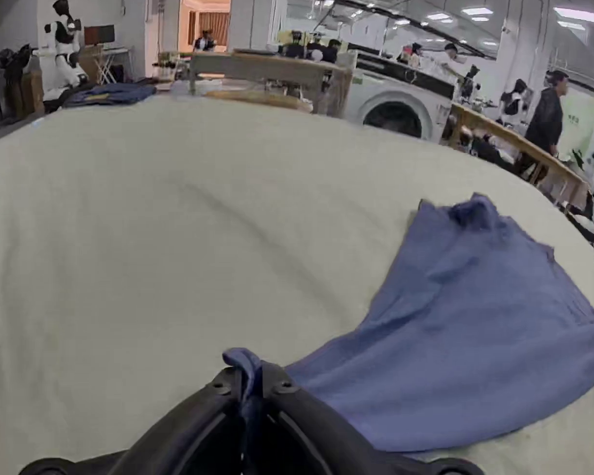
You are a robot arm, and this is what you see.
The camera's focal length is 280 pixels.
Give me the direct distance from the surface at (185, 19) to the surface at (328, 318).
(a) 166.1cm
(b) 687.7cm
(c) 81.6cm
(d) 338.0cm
b
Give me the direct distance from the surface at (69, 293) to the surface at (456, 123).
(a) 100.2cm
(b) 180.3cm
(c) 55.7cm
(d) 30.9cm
b
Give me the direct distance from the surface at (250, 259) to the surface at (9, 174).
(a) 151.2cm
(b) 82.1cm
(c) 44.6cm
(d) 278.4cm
c
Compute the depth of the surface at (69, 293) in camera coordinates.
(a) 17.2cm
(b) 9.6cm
a
